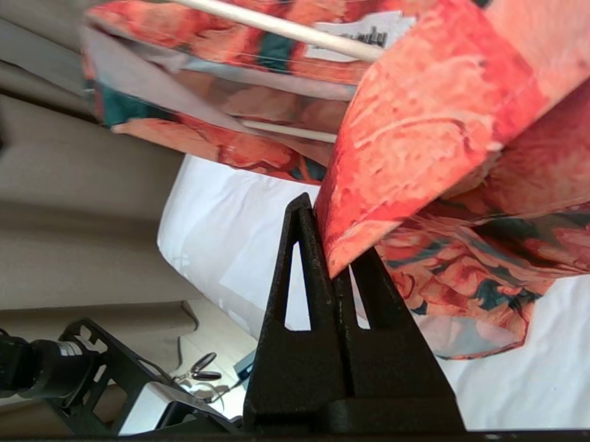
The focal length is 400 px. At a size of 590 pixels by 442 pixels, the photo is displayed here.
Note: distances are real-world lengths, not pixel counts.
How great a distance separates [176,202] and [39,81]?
0.546 m

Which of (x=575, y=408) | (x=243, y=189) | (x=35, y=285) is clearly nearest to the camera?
(x=575, y=408)

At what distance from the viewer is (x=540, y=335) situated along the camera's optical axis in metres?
0.559

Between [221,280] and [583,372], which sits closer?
[583,372]

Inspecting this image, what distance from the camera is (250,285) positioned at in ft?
2.665

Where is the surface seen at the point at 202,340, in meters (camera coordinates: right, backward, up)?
(-0.396, -1.676, -0.509)

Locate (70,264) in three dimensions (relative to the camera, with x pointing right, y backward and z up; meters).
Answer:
(-0.636, -1.099, -0.122)

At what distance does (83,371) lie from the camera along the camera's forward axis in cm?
66.0

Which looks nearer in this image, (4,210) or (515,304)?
(515,304)

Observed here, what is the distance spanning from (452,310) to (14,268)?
1.018 m

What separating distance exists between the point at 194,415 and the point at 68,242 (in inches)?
29.57

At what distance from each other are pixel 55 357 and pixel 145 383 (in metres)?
0.150

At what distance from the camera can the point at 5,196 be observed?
0.959 m

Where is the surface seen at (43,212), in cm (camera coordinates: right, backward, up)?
(-67.6, -104.1, 2.3)

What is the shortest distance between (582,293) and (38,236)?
3.865 ft

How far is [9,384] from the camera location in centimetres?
52.4

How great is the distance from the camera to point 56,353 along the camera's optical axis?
0.622m

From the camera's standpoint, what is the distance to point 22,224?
994mm

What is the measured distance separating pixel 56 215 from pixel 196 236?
0.475 m

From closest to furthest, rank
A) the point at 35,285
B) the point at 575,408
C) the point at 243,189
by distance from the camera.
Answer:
the point at 575,408 < the point at 243,189 < the point at 35,285

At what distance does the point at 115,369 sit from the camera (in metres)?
0.656

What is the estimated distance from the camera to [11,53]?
961mm
